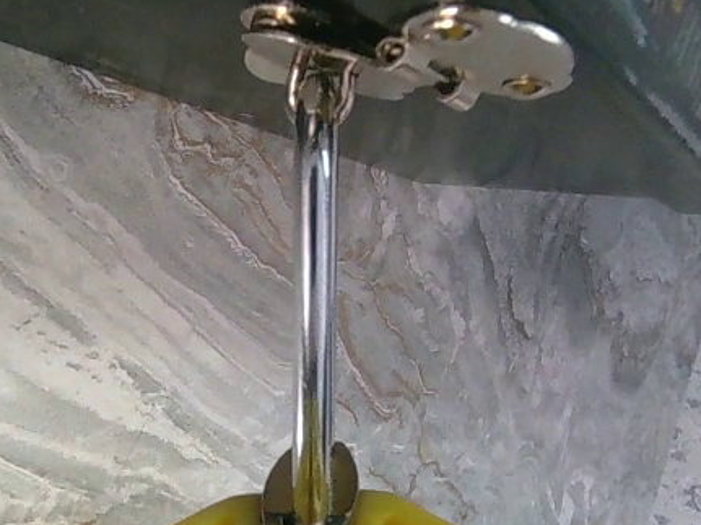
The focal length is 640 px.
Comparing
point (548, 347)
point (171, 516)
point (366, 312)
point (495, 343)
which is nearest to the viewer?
point (171, 516)

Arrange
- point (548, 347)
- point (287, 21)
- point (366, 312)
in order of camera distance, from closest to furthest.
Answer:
point (287, 21)
point (366, 312)
point (548, 347)

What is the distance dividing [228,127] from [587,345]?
0.280m

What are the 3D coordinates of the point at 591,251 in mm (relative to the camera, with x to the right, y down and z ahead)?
(121, -5, 338)

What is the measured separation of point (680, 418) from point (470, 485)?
0.429 m

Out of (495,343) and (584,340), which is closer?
(495,343)

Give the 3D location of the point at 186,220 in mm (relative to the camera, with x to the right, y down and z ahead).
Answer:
(-35, -9, 134)

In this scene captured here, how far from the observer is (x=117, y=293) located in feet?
0.402

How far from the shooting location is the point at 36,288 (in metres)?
0.108

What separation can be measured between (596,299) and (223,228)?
270mm

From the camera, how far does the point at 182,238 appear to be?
0.438 feet

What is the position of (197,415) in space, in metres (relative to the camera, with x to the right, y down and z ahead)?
(-0.036, 0.036, 0.145)

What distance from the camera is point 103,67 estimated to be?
0.343 feet

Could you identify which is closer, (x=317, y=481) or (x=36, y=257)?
(x=317, y=481)

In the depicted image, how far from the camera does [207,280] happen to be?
0.462 feet

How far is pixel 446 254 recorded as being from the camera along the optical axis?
0.224 m

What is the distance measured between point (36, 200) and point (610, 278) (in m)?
0.333

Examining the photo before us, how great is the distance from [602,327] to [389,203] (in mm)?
230

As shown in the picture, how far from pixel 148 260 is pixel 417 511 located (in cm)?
7.4

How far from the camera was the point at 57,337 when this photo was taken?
0.372 feet

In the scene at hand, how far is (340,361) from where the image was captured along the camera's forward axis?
7.33 inches

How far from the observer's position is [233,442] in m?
0.156

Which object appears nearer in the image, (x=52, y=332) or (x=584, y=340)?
(x=52, y=332)
